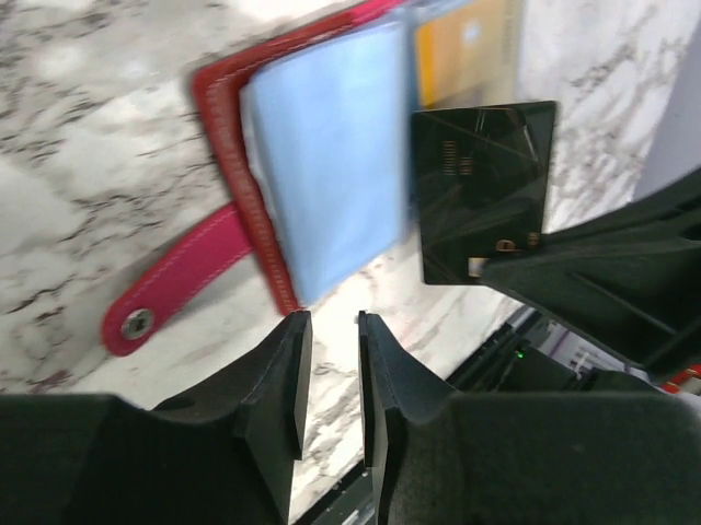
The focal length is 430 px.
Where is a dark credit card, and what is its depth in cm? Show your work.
Position in the image: (480, 159)
Opposite edges: (417, 200), (545, 190)
Apparent span = √((545 − 417)² + (200 − 190)²) = 128 px
Actual span ≈ 5.2 cm
Depth = focal length × actual span ÷ apparent span = 430 × 5.2 ÷ 128 = 17.5 cm
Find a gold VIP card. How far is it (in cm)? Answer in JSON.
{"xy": [468, 46], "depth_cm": 16.3}
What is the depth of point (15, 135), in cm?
9.6
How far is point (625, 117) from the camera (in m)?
0.383
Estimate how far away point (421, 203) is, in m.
0.190
